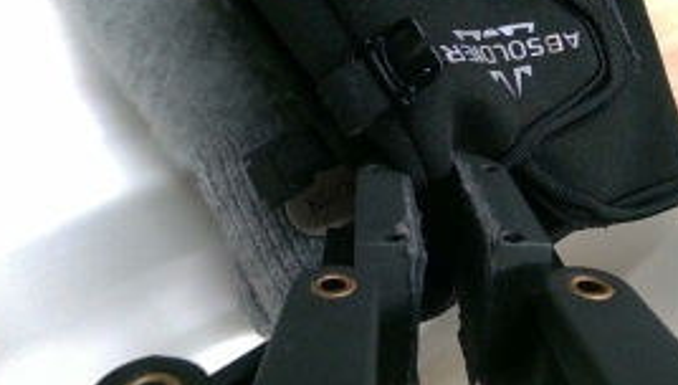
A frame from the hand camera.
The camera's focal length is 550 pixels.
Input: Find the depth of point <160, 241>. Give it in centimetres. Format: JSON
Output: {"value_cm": 18.6}
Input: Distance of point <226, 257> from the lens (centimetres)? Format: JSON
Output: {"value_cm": 19.3}
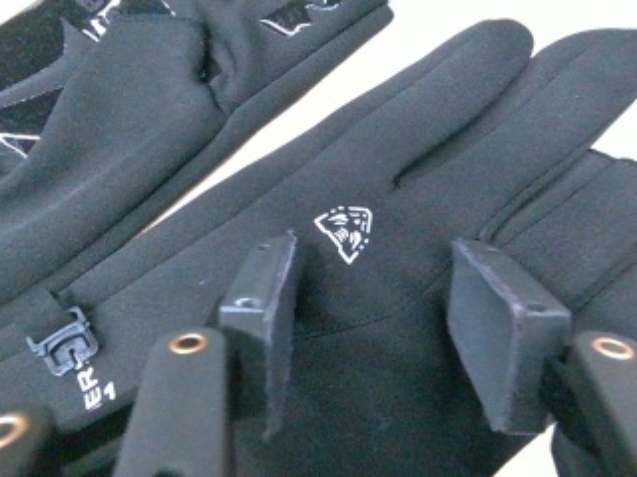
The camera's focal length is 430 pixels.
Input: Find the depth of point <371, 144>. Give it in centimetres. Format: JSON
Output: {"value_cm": 11.9}
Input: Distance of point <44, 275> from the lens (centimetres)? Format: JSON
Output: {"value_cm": 11.6}
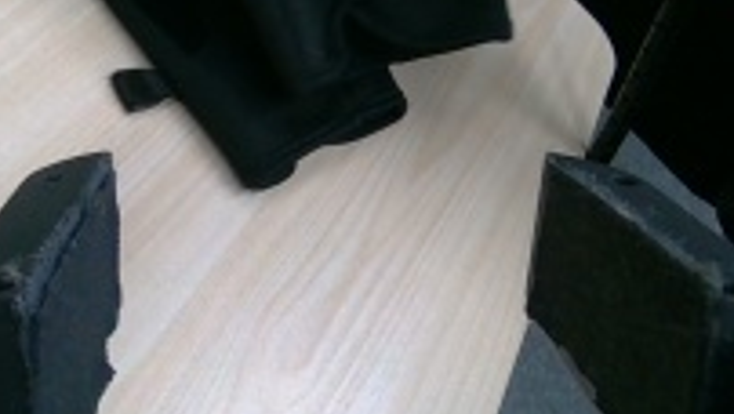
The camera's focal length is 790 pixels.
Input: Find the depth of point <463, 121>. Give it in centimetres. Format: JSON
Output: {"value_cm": 33.2}
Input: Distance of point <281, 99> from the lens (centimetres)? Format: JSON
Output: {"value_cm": 25.4}
